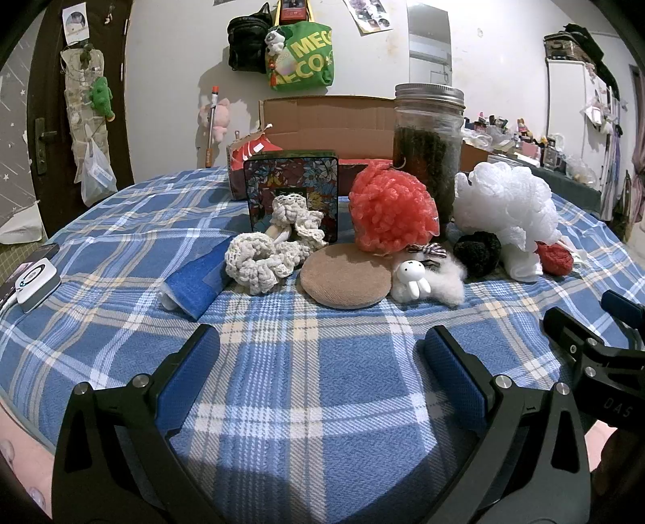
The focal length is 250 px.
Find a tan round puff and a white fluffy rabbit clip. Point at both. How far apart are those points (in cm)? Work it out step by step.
Tan round puff: pixel (346, 276), depth: about 13.9 cm
White fluffy rabbit clip: pixel (419, 278), depth: about 12.8 cm
Gap in the image plane: about 4.0 cm
Depth gap = 13.9 - 12.8 = 1.1 cm
Total distance = sqrt(gap in the image plane^2 + depth gap^2) = sqrt(4.0^2 + 1.1^2) = 4.1 cm
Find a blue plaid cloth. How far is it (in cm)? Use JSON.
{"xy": [315, 387], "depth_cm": 8.9}
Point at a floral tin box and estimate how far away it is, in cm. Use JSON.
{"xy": [291, 189], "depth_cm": 17.3}
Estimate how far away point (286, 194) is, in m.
0.174
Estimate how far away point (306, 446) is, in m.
0.067
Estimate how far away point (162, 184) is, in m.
0.398
